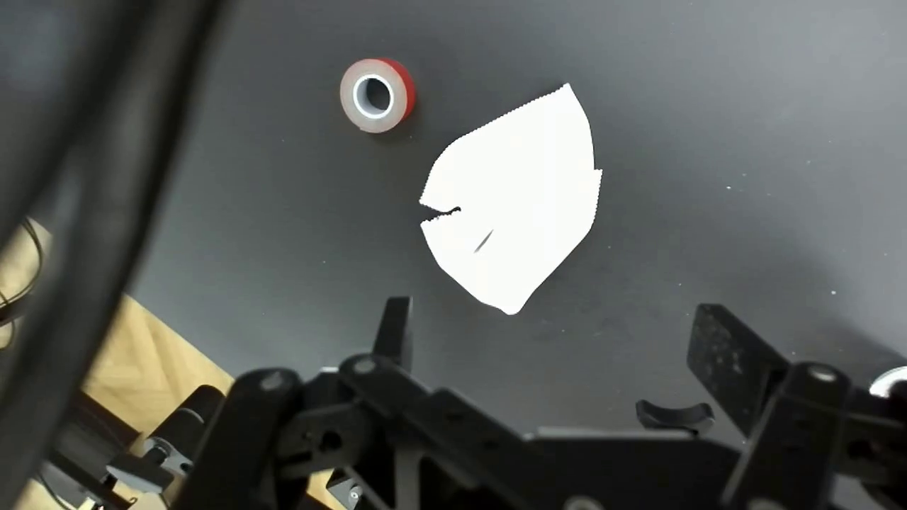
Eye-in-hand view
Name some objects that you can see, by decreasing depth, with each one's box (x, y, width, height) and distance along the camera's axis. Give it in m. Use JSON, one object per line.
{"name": "black curved plastic part", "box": [636, 400, 79, 36], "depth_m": 0.472}
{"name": "white paper piece", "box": [420, 84, 182, 230], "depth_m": 0.413}
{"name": "red tape roll", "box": [339, 58, 77, 75], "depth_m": 0.389}

